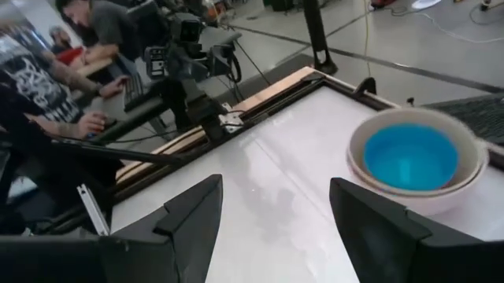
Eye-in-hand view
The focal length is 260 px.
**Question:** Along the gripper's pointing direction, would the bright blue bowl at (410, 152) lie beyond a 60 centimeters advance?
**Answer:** no

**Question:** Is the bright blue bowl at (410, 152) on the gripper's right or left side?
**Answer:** Right, no doubt.

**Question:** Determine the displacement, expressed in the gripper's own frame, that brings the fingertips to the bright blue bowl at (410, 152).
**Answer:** You'd move 25.5 centimeters to the right, 11.2 centimeters down and 30.2 centimeters forward.

